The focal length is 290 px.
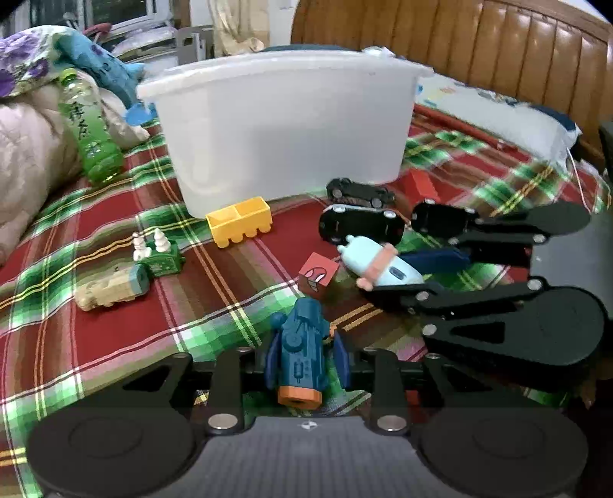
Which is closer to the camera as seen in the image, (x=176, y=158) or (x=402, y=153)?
(x=176, y=158)

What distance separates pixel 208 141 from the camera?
0.202 m

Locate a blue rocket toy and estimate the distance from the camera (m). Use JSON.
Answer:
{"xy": [301, 353], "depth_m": 0.137}

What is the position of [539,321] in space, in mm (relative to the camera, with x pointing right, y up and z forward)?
(94, -20, 85)

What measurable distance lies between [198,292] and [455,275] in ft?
0.635

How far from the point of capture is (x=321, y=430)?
2.30 inches

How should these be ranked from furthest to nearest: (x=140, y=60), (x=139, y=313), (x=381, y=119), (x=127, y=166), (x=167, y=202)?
(x=140, y=60), (x=127, y=166), (x=167, y=202), (x=381, y=119), (x=139, y=313)

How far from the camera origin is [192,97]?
169 mm

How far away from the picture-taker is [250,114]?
19.7 centimetres

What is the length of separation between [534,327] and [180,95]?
0.250 metres

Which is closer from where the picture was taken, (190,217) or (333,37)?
(190,217)

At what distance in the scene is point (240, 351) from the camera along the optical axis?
0.102 meters

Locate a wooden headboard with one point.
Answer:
(479, 42)

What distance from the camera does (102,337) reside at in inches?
6.07

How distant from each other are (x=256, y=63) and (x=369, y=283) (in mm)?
176

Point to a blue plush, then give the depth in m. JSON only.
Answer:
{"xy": [103, 69], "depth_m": 0.334}

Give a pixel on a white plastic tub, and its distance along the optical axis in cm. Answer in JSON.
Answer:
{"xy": [284, 126], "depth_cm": 21.5}

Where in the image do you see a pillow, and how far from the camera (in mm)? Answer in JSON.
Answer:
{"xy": [498, 115], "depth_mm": 479}

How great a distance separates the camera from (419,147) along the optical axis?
0.386 m

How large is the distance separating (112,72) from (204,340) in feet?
1.897

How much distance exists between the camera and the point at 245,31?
1447 mm

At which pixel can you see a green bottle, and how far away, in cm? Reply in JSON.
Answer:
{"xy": [90, 130], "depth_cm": 28.1}

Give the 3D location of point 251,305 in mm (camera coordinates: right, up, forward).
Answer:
(-35, -21, 180)
